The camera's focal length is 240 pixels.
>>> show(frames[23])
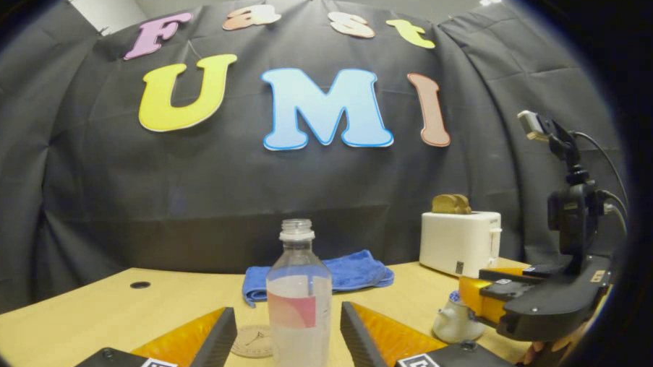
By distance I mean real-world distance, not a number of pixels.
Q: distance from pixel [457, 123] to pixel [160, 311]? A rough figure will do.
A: 44 inches
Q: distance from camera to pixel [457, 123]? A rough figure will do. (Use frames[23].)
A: 31 inches
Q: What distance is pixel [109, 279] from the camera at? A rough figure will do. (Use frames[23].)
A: 16 inches
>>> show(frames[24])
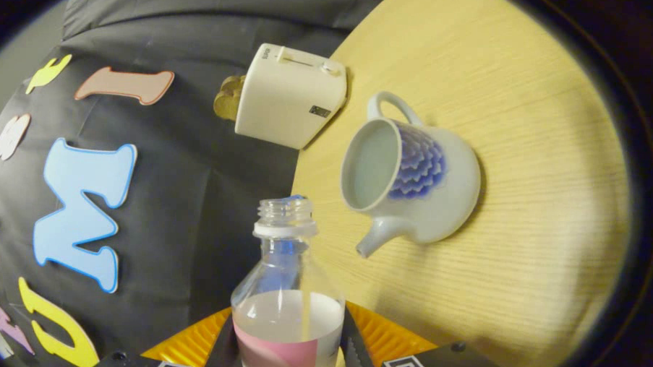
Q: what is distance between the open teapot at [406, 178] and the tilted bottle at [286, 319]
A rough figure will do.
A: 3 inches
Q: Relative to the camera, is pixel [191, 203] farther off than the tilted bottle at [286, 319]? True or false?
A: True
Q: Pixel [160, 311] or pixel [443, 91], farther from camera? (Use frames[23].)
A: Pixel [443, 91]
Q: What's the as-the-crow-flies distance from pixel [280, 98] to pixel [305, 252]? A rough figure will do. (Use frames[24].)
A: 12 inches
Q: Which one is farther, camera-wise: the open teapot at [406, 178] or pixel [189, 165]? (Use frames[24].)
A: Pixel [189, 165]
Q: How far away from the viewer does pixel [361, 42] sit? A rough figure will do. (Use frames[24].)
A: 14 inches
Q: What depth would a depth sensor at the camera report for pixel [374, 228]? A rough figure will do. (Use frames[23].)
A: 26 inches
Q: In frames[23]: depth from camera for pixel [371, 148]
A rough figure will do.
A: 27 inches
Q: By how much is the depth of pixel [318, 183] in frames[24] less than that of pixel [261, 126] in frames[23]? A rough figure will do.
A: 9 inches
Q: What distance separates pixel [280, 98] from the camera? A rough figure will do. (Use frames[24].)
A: 13 inches
